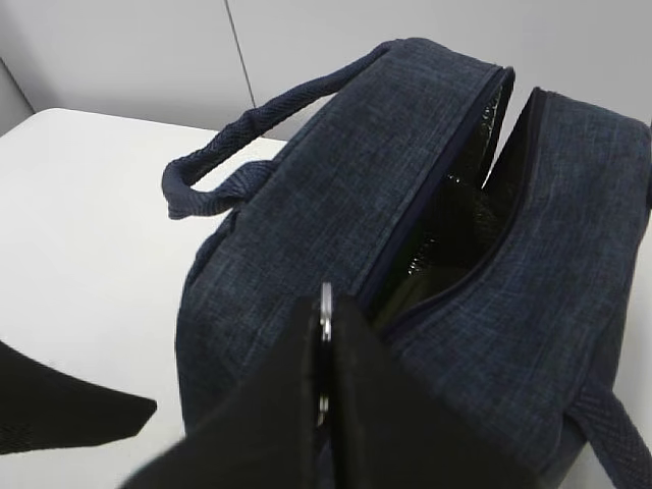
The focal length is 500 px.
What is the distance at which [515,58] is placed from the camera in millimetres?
471

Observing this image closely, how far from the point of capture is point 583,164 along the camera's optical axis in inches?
7.80

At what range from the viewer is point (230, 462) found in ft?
0.199

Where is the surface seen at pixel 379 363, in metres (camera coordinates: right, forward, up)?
(0.009, 0.088, -0.024)

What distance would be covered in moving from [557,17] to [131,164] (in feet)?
1.529

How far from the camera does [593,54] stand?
1.447ft

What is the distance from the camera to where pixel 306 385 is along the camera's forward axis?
0.081 m

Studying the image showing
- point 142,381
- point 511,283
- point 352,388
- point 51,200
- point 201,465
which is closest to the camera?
point 201,465

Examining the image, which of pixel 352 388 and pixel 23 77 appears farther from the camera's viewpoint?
pixel 23 77

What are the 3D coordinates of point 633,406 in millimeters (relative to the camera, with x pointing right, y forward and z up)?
(185, 306, -110)

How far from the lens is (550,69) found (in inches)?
18.35

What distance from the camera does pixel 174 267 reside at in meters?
0.452

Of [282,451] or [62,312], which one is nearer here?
[282,451]

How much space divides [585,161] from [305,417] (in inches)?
6.81

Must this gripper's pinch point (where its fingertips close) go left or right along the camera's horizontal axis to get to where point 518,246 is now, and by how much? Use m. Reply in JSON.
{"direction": "right", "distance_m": 0.067}

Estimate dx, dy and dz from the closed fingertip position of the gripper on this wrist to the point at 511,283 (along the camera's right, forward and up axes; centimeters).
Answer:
(6.1, 4.2, 0.7)

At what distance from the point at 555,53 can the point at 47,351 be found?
50.2cm

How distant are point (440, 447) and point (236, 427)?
27 mm

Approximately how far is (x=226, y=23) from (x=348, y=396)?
0.567 metres

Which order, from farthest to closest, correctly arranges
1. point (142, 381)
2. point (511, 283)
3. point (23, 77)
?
point (23, 77) > point (142, 381) > point (511, 283)

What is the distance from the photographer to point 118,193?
54.9 cm

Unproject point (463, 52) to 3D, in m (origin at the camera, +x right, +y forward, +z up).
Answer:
(0.130, 0.486, 0.168)

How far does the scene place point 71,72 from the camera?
0.737m

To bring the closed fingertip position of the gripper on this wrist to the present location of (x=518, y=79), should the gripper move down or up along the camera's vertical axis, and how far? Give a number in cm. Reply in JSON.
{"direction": "up", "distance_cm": 16.7}

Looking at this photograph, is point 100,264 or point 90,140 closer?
point 100,264

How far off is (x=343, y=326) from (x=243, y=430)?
37 mm

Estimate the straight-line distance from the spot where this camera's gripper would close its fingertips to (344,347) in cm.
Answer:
2.8
